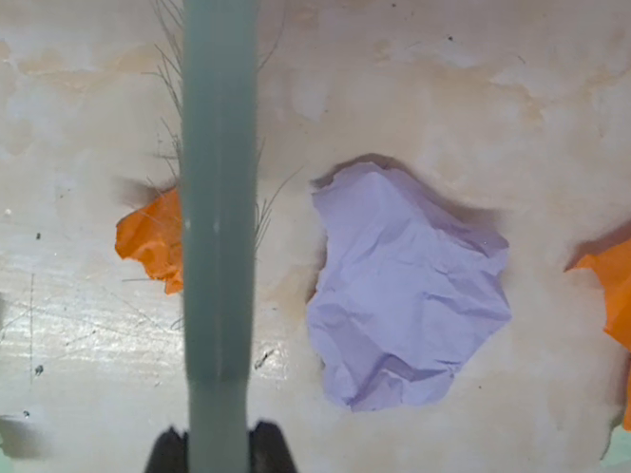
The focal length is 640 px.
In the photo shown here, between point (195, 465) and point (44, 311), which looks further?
point (44, 311)

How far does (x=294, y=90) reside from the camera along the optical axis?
8.92 inches

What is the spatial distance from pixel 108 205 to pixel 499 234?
144 millimetres

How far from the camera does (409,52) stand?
234mm

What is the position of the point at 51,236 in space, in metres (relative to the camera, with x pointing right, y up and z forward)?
(-0.094, 0.000, 0.218)

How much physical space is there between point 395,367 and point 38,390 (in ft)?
0.430

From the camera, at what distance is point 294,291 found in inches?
9.80

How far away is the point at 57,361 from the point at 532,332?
18.3 centimetres

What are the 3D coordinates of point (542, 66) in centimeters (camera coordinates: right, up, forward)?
(8.4, 6.1, 24.9)

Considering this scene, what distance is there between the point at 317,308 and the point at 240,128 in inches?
7.00

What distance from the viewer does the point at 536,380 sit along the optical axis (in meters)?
0.286

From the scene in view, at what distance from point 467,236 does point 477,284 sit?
0.017m

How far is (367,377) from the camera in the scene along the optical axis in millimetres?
257

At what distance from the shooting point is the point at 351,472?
276mm

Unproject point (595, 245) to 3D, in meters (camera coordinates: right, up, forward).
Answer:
(0.107, 0.000, 0.277)

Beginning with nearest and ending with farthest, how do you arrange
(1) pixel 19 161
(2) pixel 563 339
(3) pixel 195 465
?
(3) pixel 195 465, (1) pixel 19 161, (2) pixel 563 339

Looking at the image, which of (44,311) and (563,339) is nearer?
(44,311)

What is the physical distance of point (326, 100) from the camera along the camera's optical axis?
0.231 metres

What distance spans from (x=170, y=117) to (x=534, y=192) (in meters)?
0.143

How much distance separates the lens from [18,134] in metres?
0.205

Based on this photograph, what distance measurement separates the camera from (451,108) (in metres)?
0.245

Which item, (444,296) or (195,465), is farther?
(444,296)

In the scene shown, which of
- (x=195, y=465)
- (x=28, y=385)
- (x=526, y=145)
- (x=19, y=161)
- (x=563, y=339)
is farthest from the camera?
(x=563, y=339)
